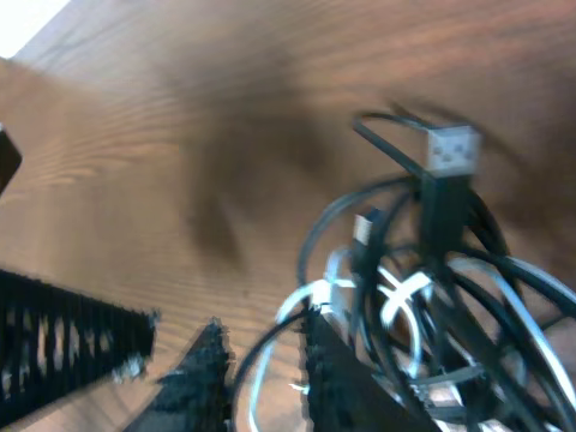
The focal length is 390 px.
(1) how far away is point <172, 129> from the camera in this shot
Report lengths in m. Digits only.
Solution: 0.373
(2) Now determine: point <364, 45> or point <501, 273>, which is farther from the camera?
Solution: point <364, 45>
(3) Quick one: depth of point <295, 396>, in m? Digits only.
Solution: 0.241
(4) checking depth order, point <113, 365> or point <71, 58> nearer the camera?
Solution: point <113, 365>
